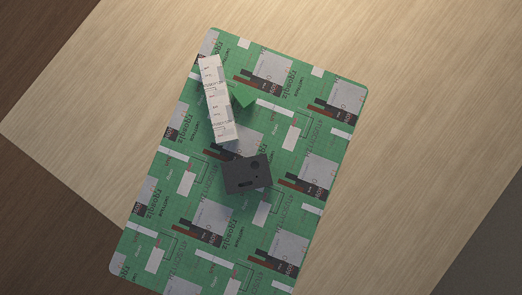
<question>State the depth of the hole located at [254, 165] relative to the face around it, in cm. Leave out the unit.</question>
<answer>0.9</answer>
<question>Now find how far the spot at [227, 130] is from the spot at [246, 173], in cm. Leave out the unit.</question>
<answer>11.2</answer>
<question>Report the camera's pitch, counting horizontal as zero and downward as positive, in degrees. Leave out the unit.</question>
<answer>86</answer>
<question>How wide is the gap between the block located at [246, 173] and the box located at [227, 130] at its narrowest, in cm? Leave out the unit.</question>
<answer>4.7</answer>
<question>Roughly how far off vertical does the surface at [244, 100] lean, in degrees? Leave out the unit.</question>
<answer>90</answer>
